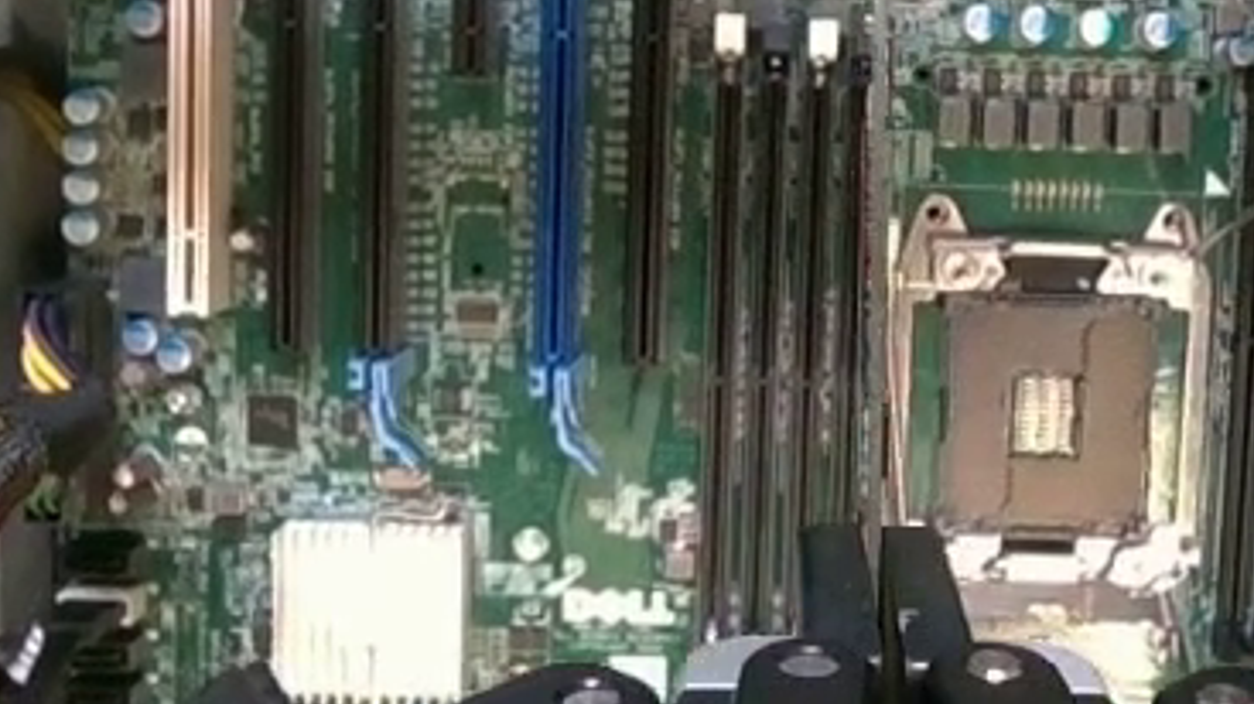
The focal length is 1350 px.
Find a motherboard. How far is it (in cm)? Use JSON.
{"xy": [599, 196], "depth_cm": 31.6}
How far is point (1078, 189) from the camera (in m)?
0.32
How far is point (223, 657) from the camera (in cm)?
32.2
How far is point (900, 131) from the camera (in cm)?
31.7
